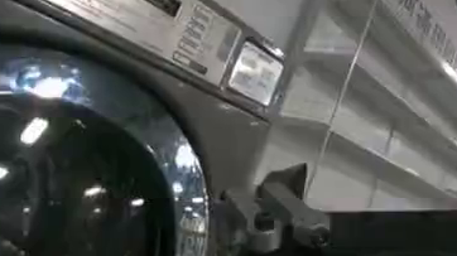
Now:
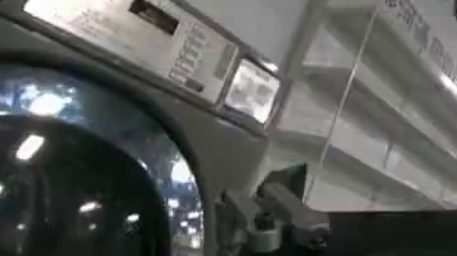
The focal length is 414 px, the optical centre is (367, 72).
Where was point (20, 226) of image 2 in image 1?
[26, 209]
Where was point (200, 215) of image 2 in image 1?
[204, 199]
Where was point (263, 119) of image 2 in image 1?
[266, 103]
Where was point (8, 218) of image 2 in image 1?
[14, 201]
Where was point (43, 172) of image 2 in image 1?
[48, 154]
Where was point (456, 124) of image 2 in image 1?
out of view
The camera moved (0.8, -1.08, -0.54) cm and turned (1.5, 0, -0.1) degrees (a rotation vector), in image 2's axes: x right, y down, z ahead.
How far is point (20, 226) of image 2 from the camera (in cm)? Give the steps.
Same point in image 1: (26, 209)
Lens distortion: too large to triangulate
Depth ≈ 47.9 cm
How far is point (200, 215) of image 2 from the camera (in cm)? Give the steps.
Same point in image 1: (204, 199)
Lens distortion: small
Corrected for the turn = (204, 199) rotated by (-1.5, 0, 0.1) degrees = (202, 211)
Parallax in y = 211 - 215 = -4 px, too small to triangulate
Depth ≈ 61.1 cm
